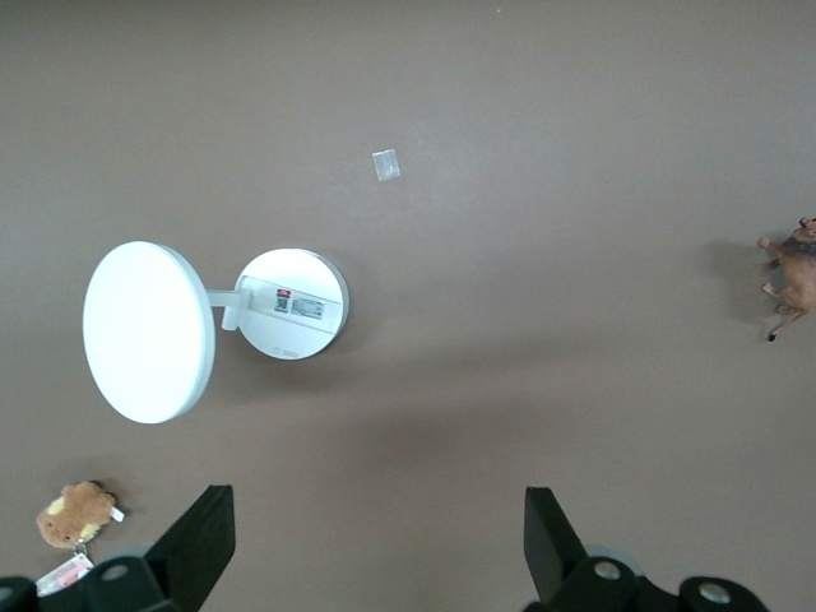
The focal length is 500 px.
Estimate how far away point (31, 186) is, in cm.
54.4
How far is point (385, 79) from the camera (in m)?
0.514
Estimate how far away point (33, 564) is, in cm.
60.2
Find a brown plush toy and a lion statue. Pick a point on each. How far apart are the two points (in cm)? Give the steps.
Brown plush toy: at (79, 511), depth ≈ 55.5 cm
Lion statue: at (796, 270), depth ≈ 48.7 cm
Offset in the image plane ≈ 80.5 cm
Depth offset = 55.5 - 48.7 = 6.8 cm
Distance = √(offset in the image plane² + depth offset²) = √(80.5² + 6.8²) = 80.8 cm
